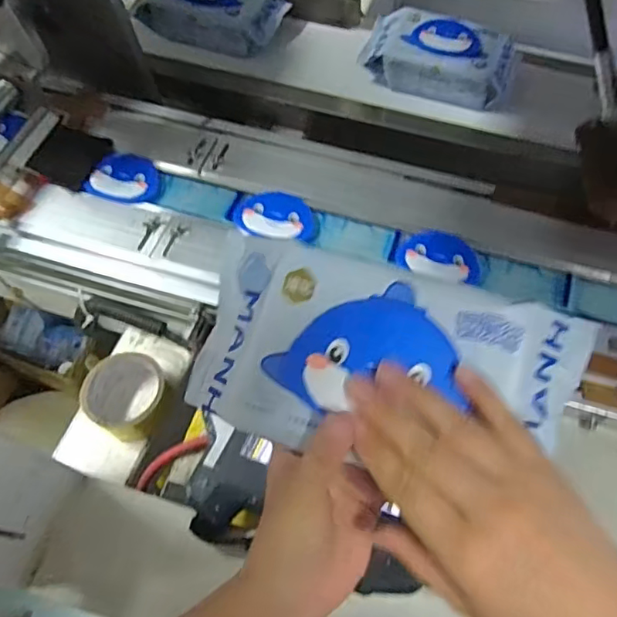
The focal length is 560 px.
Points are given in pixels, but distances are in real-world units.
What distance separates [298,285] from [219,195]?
0.403 meters

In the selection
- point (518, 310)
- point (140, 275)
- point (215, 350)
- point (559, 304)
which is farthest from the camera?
point (140, 275)

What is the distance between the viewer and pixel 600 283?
590 millimetres

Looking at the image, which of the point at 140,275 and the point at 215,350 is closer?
the point at 215,350

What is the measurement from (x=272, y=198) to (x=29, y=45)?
1.011 ft

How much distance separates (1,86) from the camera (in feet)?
2.319

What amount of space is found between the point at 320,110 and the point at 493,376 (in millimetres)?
682

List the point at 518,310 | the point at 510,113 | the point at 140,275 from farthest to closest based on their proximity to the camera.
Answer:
the point at 510,113 → the point at 140,275 → the point at 518,310

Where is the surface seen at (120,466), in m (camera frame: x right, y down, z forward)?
(-0.199, 0.171, 0.654)

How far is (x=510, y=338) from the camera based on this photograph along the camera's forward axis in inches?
11.17

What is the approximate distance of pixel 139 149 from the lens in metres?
0.722

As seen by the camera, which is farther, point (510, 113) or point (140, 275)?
point (510, 113)

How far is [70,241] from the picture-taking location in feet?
2.240

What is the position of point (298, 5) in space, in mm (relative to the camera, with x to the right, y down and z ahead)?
(-10, -467, 856)

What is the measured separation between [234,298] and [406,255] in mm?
315

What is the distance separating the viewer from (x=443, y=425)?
0.875ft

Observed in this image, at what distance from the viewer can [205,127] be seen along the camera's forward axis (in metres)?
0.748

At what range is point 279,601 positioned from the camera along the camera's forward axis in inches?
11.94

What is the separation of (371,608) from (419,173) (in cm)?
49.3

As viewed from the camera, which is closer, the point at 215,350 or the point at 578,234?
the point at 215,350

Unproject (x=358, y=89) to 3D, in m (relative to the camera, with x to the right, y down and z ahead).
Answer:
(0.082, -0.337, 0.847)

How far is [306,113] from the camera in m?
0.873

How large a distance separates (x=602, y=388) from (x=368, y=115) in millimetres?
538
